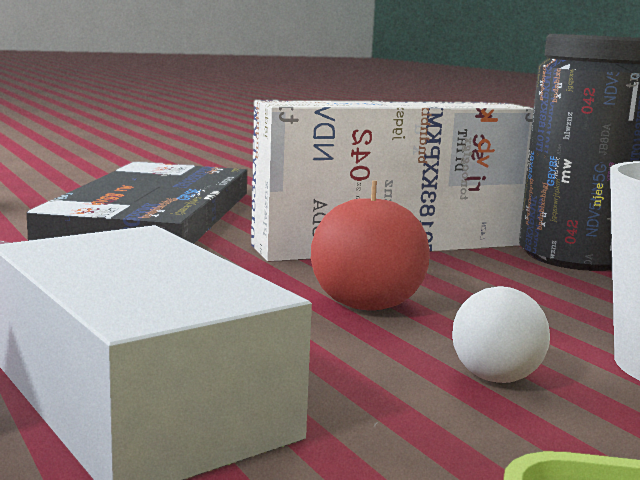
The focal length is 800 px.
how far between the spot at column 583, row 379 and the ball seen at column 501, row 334 54 millimeters.
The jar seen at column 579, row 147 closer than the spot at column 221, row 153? Yes.
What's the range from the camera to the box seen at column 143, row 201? 539 millimeters.
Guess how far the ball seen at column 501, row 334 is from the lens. 316 millimeters.
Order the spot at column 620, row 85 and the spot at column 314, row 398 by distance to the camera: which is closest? The spot at column 314, row 398.
